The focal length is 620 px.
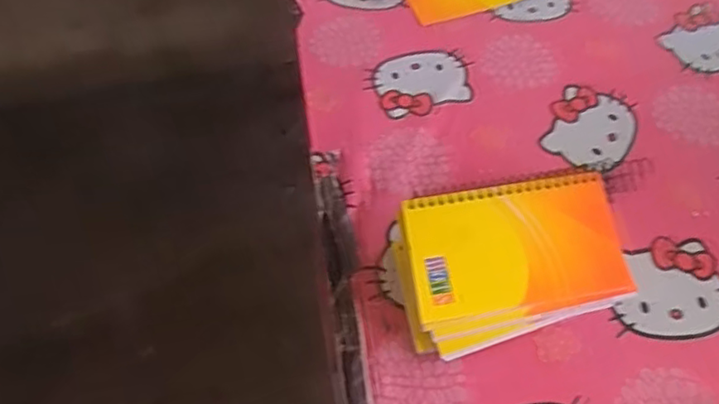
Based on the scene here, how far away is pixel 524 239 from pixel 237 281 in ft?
3.906

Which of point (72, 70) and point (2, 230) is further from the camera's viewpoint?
point (72, 70)

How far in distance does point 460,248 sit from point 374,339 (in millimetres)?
77

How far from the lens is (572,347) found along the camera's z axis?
0.367 meters

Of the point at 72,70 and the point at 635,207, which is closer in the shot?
the point at 635,207

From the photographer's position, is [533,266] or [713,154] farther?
[713,154]

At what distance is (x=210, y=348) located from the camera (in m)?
1.397

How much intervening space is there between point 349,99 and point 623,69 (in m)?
0.232

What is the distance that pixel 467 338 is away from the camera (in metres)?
0.365

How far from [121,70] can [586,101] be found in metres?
1.646

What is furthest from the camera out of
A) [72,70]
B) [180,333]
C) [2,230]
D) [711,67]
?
[72,70]

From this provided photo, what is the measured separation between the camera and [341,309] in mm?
404

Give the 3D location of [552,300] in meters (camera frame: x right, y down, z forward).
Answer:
(0.118, 0.061, 0.363)

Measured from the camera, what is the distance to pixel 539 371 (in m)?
0.361

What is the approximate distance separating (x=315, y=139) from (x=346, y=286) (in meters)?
0.138

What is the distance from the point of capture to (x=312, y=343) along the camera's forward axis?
4.533 feet

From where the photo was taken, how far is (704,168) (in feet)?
1.419

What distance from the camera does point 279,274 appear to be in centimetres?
148.8

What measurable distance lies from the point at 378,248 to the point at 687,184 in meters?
0.232

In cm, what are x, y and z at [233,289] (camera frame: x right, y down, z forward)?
(-27.7, 20.0, 147.9)

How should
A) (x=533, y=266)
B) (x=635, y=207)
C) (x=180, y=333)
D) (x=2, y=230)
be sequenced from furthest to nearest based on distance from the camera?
(x=2, y=230) → (x=180, y=333) → (x=635, y=207) → (x=533, y=266)

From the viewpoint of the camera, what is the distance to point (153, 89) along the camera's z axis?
1.790m

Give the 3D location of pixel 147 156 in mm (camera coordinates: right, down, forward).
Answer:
(-524, -115, 1706)
